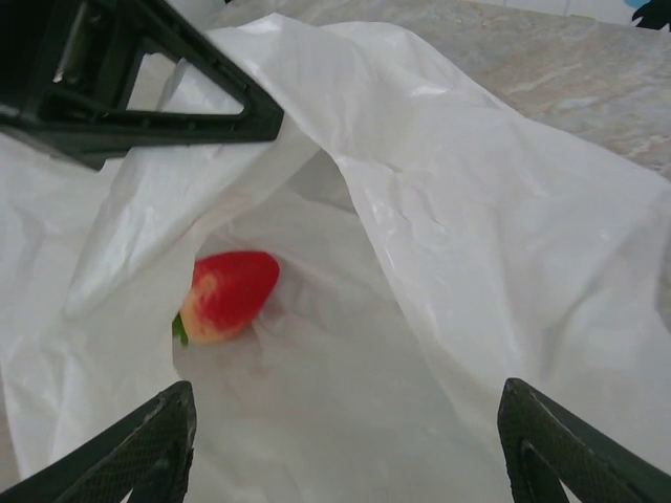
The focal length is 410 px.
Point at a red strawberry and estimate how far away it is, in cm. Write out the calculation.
Pixel: (225, 296)
Endpoints: (213, 342), (243, 251)
Span in the image = √((243 − 213)² + (342 − 251)²) = 96 px
Physical span ≈ 6.6 cm
Depth = focal length × physical span / span in the image = 410 × 6.6 / 96 = 28.2 cm
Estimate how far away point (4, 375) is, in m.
0.316
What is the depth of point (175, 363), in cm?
29.4
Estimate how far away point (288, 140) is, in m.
0.168
